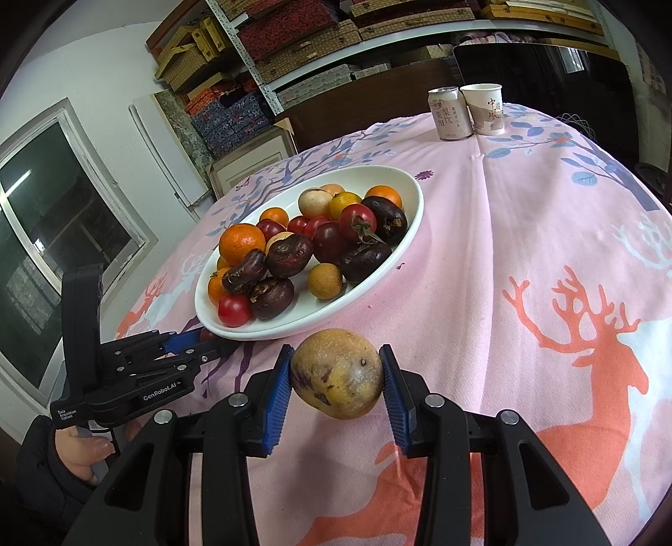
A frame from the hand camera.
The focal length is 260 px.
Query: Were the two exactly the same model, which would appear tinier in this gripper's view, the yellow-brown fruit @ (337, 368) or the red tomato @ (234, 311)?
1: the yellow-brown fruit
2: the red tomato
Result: 2
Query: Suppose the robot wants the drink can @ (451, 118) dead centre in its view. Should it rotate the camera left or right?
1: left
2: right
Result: 2
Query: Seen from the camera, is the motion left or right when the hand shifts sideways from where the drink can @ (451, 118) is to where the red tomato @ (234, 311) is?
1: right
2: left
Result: 2
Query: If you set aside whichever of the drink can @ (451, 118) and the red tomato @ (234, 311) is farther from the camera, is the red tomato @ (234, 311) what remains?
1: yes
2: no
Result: 1
